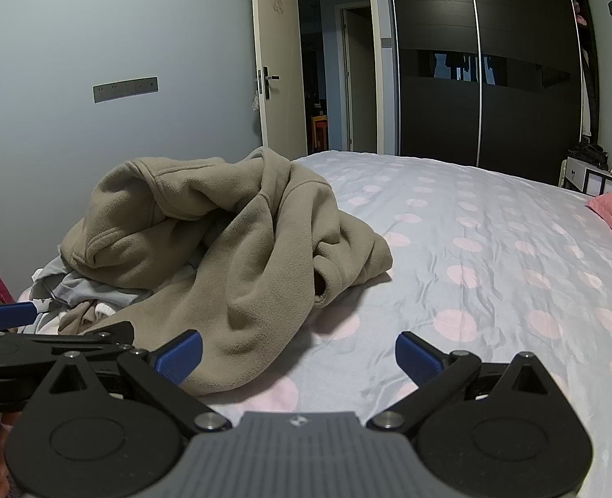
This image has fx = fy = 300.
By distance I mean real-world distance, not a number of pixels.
The estimated distance from point (143, 114) to point (95, 284) is 61.0 inches.
Point (354, 101) appears at a camera distance of 138.3 inches.
Point (143, 114) lies at roughly 57.4 inches from the camera.
Of point (223, 36) and point (109, 201), the one sitting further away is point (223, 36).
The actual distance between point (247, 179) and point (354, 101) is close to 146.3 inches.
